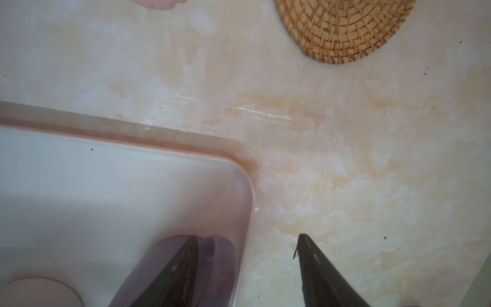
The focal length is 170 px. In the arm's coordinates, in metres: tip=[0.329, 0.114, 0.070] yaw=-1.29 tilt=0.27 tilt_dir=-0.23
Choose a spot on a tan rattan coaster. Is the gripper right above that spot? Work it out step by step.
Tan rattan coaster: at (338, 30)
Going straight down, the gripper lands at: (238, 196)
Error right in the picture ≈ 0.072 m
Error up in the picture ≈ 0.121 m
Picture right, in the arm's axes = (cos(yaw), sin(yaw)) = (cos(-1.29), sin(-1.29)) = (0.277, -0.961)
Picture up, in the arm's axes = (-sin(yaw), cos(yaw)) = (0.961, 0.277)
Move = error right * picture right + error up * picture up = 0.072 * (0.277, -0.961) + 0.121 * (0.961, 0.277) = (0.136, -0.036) m
New position = tip + move = (0.329, 0.114) + (0.136, -0.036) = (0.465, 0.078) m
Distance to move = sqrt(0.136^2 + (-0.036)^2) = 0.141 m
Lined up (within 0.02 m)? 0.141 >= 0.02, so no
